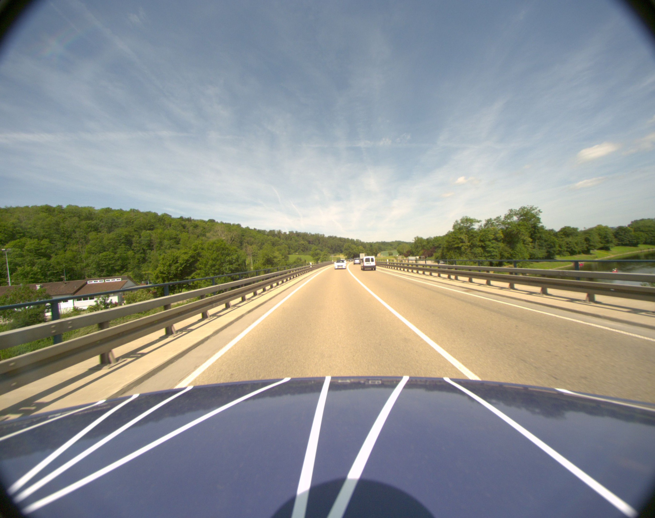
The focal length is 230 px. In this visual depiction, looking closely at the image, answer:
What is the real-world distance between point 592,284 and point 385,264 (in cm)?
2490

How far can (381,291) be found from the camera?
1116 centimetres

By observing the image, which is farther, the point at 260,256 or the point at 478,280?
the point at 260,256

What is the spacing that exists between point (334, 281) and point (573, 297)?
1250cm

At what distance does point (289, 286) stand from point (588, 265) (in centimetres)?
1280

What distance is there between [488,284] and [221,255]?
45670mm

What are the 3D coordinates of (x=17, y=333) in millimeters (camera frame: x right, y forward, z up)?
(-47755, 35242, -11014)

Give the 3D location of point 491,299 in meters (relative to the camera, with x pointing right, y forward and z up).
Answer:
(5.95, 8.41, -1.39)

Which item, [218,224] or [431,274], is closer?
[431,274]

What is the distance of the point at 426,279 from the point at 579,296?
944cm

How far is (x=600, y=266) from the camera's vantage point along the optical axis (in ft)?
21.6

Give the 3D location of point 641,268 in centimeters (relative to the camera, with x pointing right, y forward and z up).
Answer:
(772, 568, -18)

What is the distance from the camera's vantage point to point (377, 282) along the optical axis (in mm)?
15647

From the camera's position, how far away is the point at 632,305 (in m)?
4.93

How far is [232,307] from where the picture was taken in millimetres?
8305

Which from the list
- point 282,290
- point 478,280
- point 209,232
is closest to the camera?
point 478,280

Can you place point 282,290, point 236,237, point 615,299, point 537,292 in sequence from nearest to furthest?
point 615,299 < point 537,292 < point 282,290 < point 236,237

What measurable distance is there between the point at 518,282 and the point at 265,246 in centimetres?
6868

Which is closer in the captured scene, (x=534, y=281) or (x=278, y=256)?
(x=534, y=281)

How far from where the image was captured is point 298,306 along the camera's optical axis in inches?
330

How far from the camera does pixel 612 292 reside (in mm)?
5274

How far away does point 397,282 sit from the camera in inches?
589

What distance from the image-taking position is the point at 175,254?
61.5 metres
